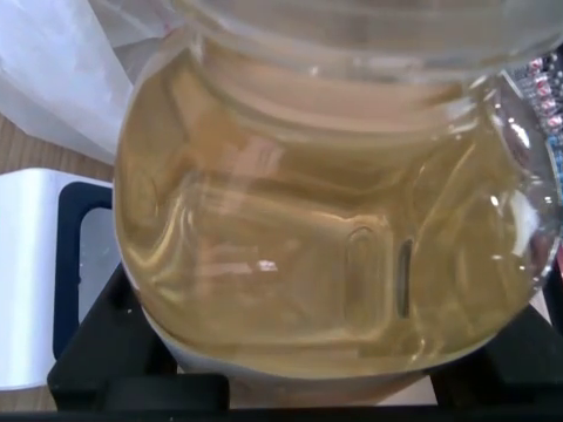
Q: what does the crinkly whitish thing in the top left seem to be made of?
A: thin plastic, by the look of it
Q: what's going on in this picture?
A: a see-through container of yellowish liquid is held up close to the camera, with black gripper parts below it and a white device and some whitish plastic off to the left.
Q: What's the z-distance of the shopping bag at (35,70) from the camera? Report lengths in centimetres. Digits only.
A: 16.8
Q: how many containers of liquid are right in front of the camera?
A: there's one.
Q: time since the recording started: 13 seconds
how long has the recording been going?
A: 13 seconds
